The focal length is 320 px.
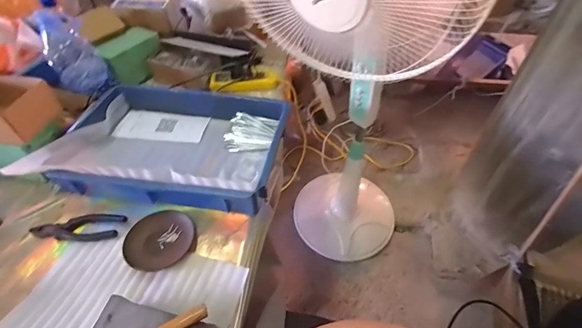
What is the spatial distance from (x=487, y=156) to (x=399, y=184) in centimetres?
40.6

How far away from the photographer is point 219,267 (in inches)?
21.52

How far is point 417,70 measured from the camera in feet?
1.834

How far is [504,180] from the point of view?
3.029 feet

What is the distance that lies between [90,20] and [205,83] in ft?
1.200

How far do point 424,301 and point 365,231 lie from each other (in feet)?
0.949

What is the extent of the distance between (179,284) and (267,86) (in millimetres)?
552

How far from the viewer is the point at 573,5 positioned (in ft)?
2.146

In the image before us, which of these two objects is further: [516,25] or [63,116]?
[516,25]

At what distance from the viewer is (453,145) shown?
140.9 centimetres

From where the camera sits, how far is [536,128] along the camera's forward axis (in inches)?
30.78

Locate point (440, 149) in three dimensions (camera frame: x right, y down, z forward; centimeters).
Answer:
(70.1, -7.1, 146.8)

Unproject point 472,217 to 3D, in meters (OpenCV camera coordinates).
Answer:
(0.633, 0.184, 1.089)

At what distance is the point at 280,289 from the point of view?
630 mm

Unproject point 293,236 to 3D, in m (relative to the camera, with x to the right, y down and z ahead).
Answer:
(0.010, 0.259, 1.143)

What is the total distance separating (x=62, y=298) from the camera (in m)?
0.531

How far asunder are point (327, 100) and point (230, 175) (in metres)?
0.700

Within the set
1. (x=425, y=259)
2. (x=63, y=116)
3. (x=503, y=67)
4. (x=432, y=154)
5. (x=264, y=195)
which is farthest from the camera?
(x=503, y=67)

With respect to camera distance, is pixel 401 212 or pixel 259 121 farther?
pixel 401 212

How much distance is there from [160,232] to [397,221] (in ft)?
2.971

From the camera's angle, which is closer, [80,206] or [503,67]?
[80,206]

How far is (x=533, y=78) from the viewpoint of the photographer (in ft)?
2.564

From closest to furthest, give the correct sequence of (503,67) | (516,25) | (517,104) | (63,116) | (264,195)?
(264,195), (63,116), (517,104), (516,25), (503,67)
